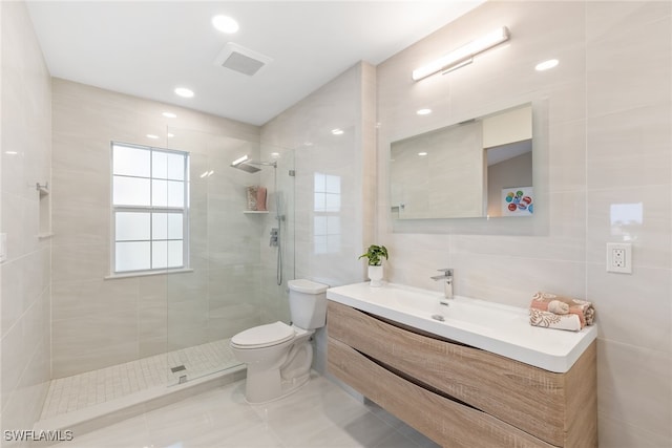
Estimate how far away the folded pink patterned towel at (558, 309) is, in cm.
126.0
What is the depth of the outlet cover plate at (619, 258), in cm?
121.7
